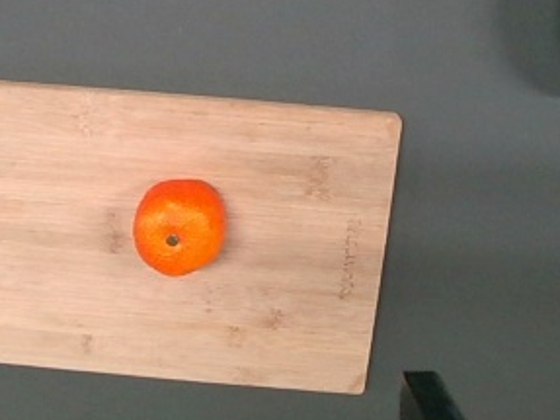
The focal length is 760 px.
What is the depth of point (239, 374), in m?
0.630
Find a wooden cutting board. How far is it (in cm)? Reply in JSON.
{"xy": [65, 159], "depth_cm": 59.3}
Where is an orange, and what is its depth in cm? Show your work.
Location: (178, 221)
Endpoints: (179, 180), (179, 274)
Size in the image = 274 − 180 = 94 px
True size ≈ 6.9 cm
Depth = focal length × true size / size in the image = 760 × 6.9 / 94 = 55.8 cm
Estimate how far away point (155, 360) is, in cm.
63.0
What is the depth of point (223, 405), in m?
0.646
